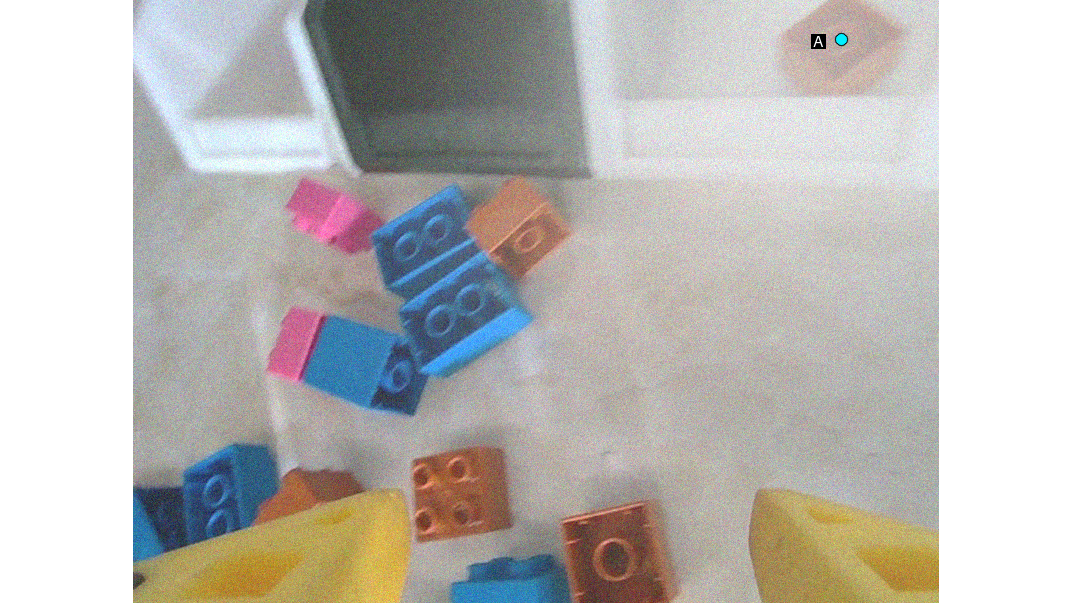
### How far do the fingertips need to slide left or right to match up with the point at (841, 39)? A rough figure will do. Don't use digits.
Right: ten centimetres.

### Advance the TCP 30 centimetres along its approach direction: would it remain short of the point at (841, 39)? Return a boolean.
False

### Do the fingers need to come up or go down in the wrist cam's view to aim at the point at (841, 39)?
Up.

